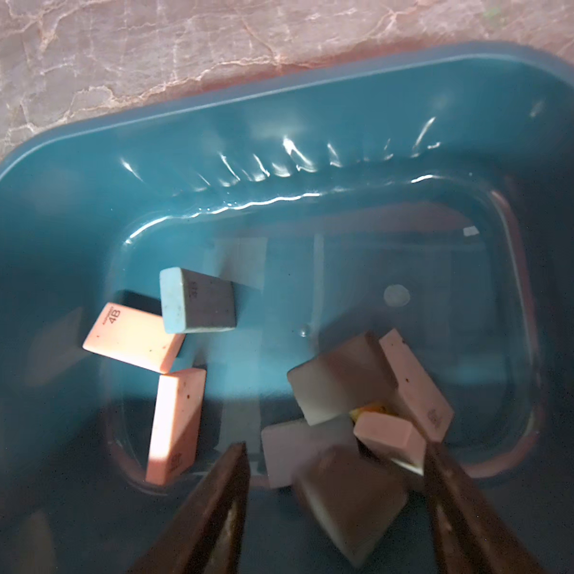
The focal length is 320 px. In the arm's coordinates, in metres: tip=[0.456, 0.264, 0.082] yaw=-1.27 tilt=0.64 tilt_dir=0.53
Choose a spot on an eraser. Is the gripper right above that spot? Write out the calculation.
Eraser: pixel (128, 336)
Spot straight below the gripper: (351, 431)
Offset right in the picture: about -0.116 m
Offset up in the picture: about 0.035 m
Picture right, in the arm's axes = (cos(yaw), sin(yaw)) = (cos(-1.27), sin(-1.27)) = (0.296, -0.955)
Picture up, in the arm's axes = (-sin(yaw), cos(yaw)) = (0.955, 0.296)
Move = offset right * picture right + offset up * picture up = -0.116 * (0.296, -0.955) + 0.035 * (0.955, 0.296) = (-0.001, 0.121) m
New position = tip + move = (0.456, 0.264) + (-0.001, 0.121) = (0.455, 0.385) m
Length of the move = sqrt((-0.001)^2 + 0.121^2) = 0.121 m
Lined up (within 0.02 m)? 0.121 >= 0.02, so no
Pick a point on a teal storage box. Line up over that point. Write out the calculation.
Teal storage box: pixel (428, 194)
Spot straight below the gripper: (351, 431)
Offset right in the picture: about 0.037 m
Offset up in the picture: about 0.102 m
Picture right, in the arm's axes = (cos(yaw), sin(yaw)) = (cos(-1.27), sin(-1.27)) = (0.296, -0.955)
Picture up, in the arm's axes = (-sin(yaw), cos(yaw)) = (0.955, 0.296)
Move = offset right * picture right + offset up * picture up = 0.037 * (0.296, -0.955) + 0.102 * (0.955, 0.296) = (0.108, -0.005) m
New position = tip + move = (0.456, 0.264) + (0.108, -0.005) = (0.564, 0.259) m
Length of the move = sqrt(0.108^2 + (-0.005)^2) = 0.108 m
Already lined up (within 0.02 m)? 0.108 >= 0.02, so no
